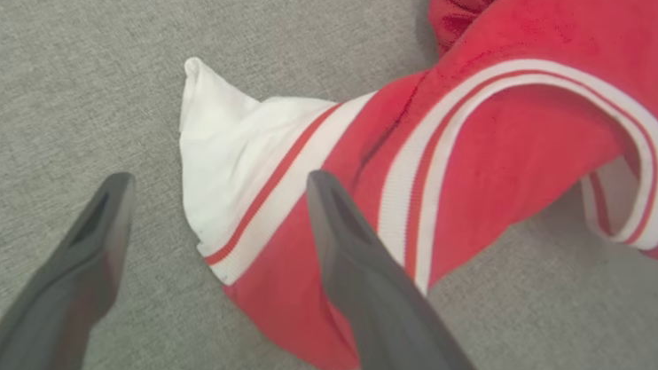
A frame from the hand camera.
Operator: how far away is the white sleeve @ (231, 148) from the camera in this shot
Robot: 16.4 cm
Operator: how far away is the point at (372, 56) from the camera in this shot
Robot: 22.1 cm
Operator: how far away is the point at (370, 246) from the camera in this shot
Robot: 8.3 cm
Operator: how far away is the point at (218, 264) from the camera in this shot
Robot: 15.6 cm
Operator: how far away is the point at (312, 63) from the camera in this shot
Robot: 20.8 cm
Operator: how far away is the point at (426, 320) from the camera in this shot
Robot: 7.2 cm
